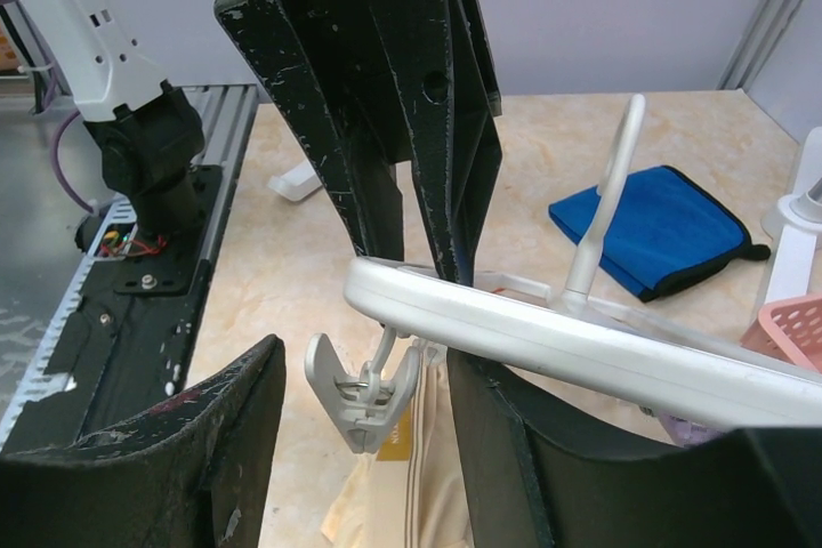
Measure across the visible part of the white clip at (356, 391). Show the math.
Real size: about 2.8 cm
Endpoints: (316, 395), (415, 387)
Size in pixels = sqrt((415 - 316)^2 + (395 - 387)^2) = 99 px
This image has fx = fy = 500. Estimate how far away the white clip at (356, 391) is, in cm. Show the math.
Depth = focal length * real size / size in pixels = 500 * 2.8 / 99 = 14.1 cm
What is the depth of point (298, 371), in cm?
41.4
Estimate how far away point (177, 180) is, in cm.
47.5
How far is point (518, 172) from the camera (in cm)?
58.8
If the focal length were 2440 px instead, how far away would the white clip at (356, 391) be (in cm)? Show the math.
Depth = focal length * real size / size in pixels = 2440 * 2.8 / 99 = 69.0 cm
